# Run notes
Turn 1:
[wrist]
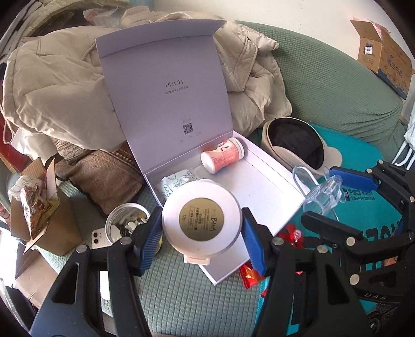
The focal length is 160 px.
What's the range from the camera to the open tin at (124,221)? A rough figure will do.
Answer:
9 inches
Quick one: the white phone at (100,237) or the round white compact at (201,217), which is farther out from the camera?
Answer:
the white phone
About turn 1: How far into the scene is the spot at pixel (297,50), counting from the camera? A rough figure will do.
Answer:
14 inches
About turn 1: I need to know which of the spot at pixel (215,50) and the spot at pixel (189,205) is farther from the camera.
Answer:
the spot at pixel (215,50)
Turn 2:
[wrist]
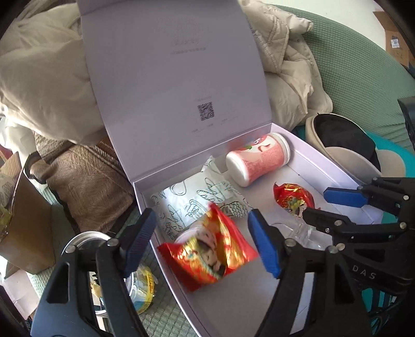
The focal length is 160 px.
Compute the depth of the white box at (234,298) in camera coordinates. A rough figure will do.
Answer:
5 inches
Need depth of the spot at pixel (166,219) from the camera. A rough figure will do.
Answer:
6 inches
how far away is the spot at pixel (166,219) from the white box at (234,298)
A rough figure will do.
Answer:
4 inches
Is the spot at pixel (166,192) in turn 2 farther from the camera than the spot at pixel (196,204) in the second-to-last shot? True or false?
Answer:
true
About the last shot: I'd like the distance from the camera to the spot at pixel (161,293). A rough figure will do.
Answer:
5 inches
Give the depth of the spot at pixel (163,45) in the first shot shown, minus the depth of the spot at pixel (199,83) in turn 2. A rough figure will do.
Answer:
2 inches
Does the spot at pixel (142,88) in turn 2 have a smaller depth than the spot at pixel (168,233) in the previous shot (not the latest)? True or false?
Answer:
false
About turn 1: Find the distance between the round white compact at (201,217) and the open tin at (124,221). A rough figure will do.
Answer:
7 inches
